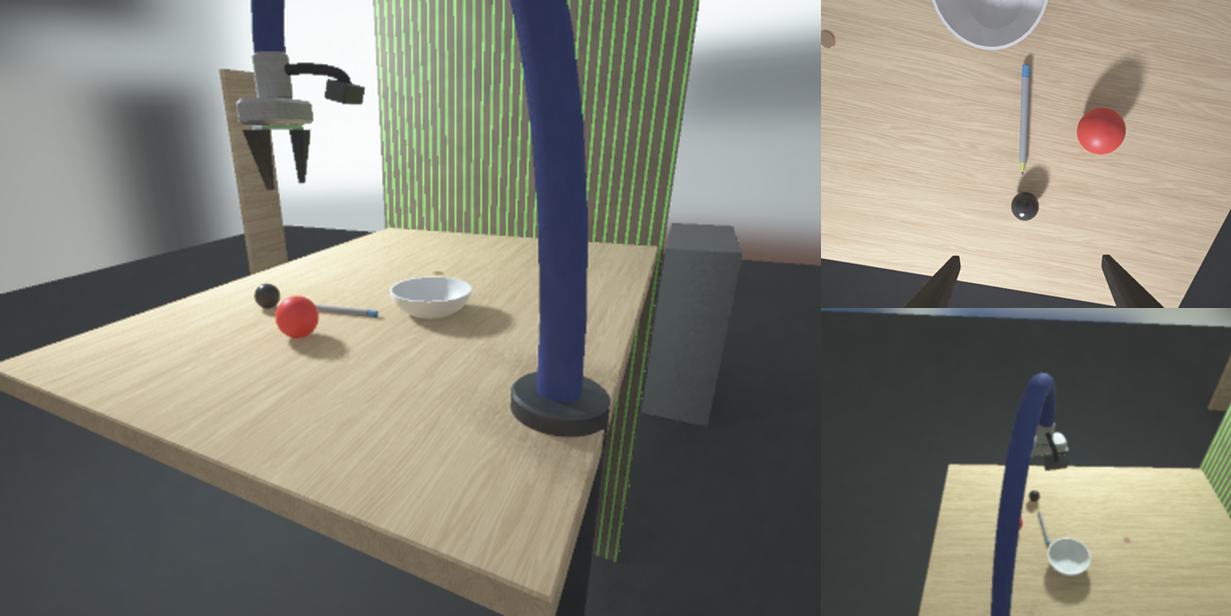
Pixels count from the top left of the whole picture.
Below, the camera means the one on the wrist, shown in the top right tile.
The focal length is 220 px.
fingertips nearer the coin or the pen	The pen
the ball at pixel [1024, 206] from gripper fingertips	16.0 centimetres
